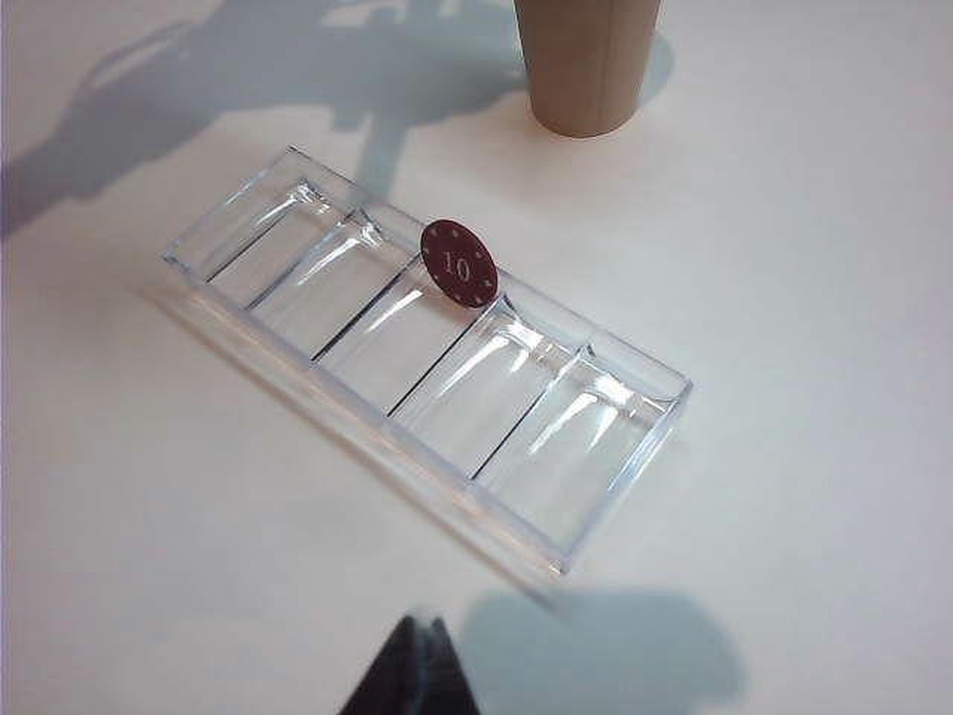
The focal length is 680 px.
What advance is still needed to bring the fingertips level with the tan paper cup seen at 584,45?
24.4 centimetres
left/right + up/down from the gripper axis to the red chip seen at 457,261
Left 0.5 centimetres, down 2.4 centimetres
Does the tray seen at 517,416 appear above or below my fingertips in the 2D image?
Above
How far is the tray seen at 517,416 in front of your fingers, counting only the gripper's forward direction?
14.3 centimetres
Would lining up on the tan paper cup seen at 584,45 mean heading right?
Yes
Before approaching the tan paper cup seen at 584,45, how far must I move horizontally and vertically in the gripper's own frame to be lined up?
Right 4.5 centimetres, up 4.4 centimetres
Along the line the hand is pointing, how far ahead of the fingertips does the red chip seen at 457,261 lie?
18.1 centimetres
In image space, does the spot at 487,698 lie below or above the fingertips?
Below
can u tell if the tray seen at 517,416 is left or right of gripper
Right
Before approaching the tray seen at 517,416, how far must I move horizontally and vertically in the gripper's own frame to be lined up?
Right 1.8 centimetres, down 7.1 centimetres
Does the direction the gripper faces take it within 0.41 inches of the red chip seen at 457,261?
No
